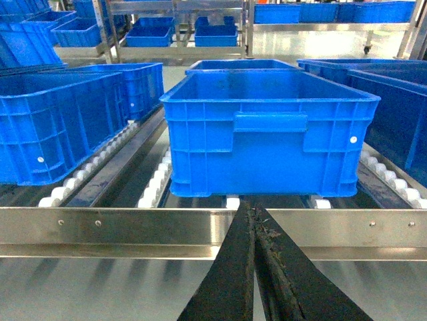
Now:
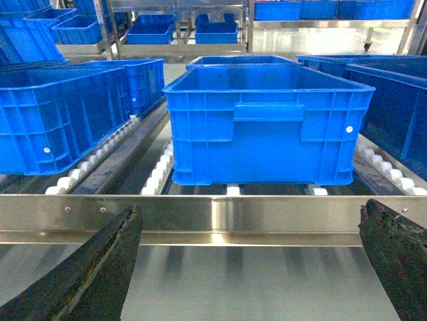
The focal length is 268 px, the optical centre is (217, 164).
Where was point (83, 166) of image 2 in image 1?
[79, 175]
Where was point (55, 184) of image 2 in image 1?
[49, 195]
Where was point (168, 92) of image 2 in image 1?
[166, 102]
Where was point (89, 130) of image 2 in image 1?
[86, 137]
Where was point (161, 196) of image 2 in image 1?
[158, 209]
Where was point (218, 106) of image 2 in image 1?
[217, 116]
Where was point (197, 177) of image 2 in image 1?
[196, 188]
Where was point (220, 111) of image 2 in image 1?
[219, 121]
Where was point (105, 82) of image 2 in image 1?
[102, 88]
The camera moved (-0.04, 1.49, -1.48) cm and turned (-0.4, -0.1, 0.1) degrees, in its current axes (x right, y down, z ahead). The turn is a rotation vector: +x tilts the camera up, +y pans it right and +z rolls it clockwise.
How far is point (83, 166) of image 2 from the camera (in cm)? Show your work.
Match in image 1: (79, 175)
Lens distortion: small
Without the rotation = (79, 175) rotated by (0.4, 0.1, -0.1) degrees = (80, 173)
Shift in y = 173 − 166 = 7 px, too small to triangulate
Depth ≈ 56.5 cm
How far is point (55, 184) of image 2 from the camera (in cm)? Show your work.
Match in image 1: (49, 195)
Lens distortion: small
Without the rotation = (49, 195) rotated by (0.4, 0.1, -0.1) degrees = (50, 193)
Shift in y = 193 − 184 = 9 px, too small to triangulate
Depth ≈ 51.7 cm
